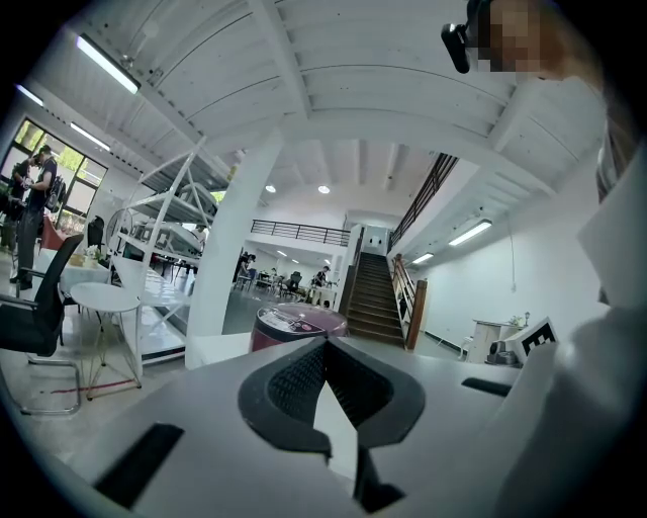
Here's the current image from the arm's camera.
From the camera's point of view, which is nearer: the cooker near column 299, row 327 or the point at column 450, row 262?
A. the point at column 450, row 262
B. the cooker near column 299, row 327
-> B
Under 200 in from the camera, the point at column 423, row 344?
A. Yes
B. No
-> A
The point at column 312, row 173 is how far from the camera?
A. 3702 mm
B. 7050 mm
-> B
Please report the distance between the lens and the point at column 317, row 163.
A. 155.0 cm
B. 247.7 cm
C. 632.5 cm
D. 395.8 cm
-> C
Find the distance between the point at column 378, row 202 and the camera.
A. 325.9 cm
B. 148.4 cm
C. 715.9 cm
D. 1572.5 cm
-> C
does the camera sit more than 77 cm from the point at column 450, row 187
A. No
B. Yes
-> B
